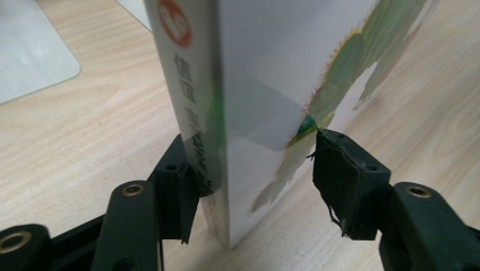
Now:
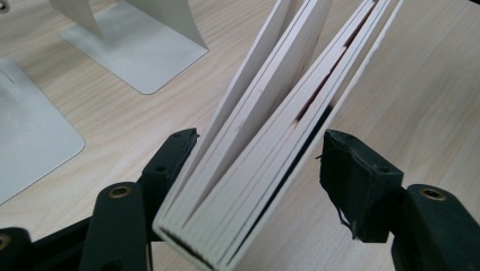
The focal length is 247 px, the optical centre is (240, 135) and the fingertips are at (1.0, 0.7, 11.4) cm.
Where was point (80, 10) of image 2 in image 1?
out of view
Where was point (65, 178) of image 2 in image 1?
[51, 101]
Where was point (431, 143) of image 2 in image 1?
[458, 137]
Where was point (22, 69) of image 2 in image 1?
out of view
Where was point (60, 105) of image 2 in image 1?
[61, 27]
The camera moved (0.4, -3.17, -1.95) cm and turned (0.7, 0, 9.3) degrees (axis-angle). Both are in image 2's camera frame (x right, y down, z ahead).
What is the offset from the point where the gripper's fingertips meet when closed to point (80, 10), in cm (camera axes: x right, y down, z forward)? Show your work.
Match in image 1: out of view, so can't triangulate
Estimated depth ≈ 21.2 cm
Right of the camera ≈ -13.9 cm
Down from the camera ≈ -10.9 cm
Offset = (right, down, depth) − fingertips = (-13.9, -10.9, 21.2) − (1.0, 0.7, 11.4) = (-14.9, -11.6, 9.8) cm
Is that point where the fingertips would close? no
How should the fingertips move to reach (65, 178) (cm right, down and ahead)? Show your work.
Match in image 1: (51, 101)
Lens distortion: small
Without the rotation = (51, 101) rotated by (-0.7, 0, -9.3) degrees = (48, 135)
Shift in y = 135 − 178 = -43 px
Pixels from centre = 135 − 135 = 0 px
Depth = (focal length × move down − pixels from centre × move ahead) / shift = (247 × (-3.17) − 0 × (-1.95)) / (-43) = (-782.99 − 0) / (-43) = -782.99 / (-43) = 18.2 cm
Right of the camera ≈ -13.1 cm
Down from the camera ≈ 3.2 cm
Offset = (right, down, depth) − fingertips = (-13.1, 3.2, 18.2) − (1.0, 0.7, 11.4) = (-14.1, 2.5, 6.8) cm
Is that point where the fingertips would close? no
